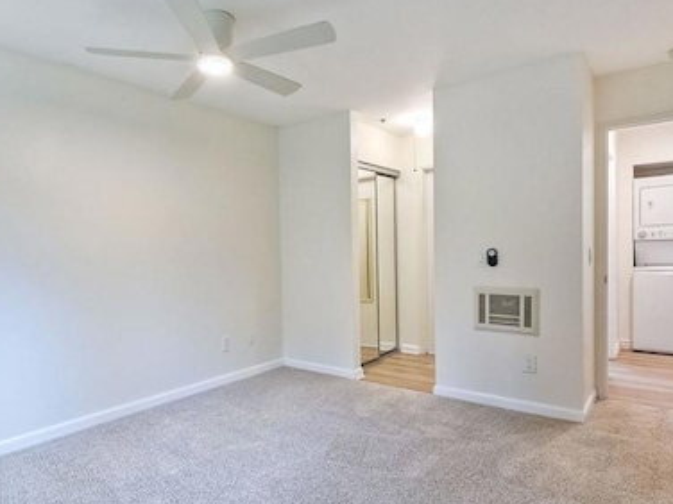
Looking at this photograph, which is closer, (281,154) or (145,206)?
(145,206)

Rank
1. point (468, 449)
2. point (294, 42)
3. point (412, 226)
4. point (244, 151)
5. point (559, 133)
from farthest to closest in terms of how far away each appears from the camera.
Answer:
point (412, 226) > point (244, 151) > point (559, 133) > point (468, 449) > point (294, 42)

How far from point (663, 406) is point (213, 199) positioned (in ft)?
12.5

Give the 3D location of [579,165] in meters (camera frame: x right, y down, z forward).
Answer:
(1.56, -0.57, 3.44)

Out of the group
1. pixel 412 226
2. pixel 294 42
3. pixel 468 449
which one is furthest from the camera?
pixel 412 226

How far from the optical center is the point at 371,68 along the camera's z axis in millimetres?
3430

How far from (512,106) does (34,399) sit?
3.83 m

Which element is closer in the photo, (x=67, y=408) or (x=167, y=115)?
(x=67, y=408)

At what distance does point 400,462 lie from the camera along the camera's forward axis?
274 centimetres

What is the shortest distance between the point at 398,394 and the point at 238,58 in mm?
2876

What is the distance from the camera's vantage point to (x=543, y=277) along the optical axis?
3.60 metres

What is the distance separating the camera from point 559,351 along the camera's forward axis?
3545 millimetres

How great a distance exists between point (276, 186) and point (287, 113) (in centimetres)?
77

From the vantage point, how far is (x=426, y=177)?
5.43 metres

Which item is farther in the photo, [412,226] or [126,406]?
[412,226]

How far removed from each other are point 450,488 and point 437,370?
5.20 ft

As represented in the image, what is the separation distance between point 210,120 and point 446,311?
8.45 feet

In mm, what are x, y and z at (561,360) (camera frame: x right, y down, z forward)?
(1503, 750, 3537)

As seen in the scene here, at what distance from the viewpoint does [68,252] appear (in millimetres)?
2997

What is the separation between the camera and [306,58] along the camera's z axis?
3.15 metres

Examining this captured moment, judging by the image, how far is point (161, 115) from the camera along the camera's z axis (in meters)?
3.65

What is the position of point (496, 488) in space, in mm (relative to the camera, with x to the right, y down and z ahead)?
(766, 1176, 2478)

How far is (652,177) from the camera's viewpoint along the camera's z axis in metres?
5.89
